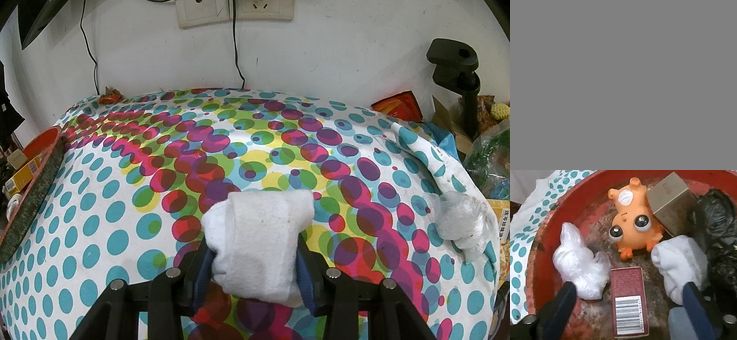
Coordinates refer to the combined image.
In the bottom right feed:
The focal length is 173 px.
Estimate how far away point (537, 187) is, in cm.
52.3
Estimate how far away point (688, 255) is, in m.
0.132
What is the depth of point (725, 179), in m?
0.233
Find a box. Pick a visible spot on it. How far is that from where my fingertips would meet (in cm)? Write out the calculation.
Where the fingertips would meet: at (628, 283), depth ≈ 13.1 cm
Box: at (629, 302), depth ≈ 13.7 cm
Ahead = object depth - fingertip depth = 13.7 - 13.1 = 0.6 cm
Right of the fingertips ≈ 0.0 cm
Down from the fingertips ≈ 1.8 cm
Distance = √(ahead² + right² + down²) = √(0.6² + 0.0² + 1.8²) = 1.9 cm
